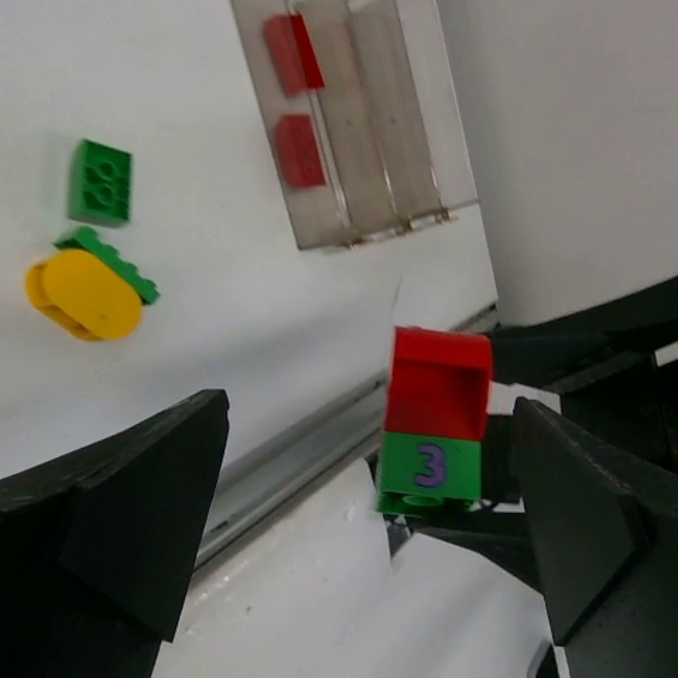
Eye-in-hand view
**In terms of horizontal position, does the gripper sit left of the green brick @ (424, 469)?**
yes

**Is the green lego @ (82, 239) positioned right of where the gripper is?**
no

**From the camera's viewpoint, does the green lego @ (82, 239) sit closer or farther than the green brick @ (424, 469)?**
farther

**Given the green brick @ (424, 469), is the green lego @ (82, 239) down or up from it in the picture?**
up

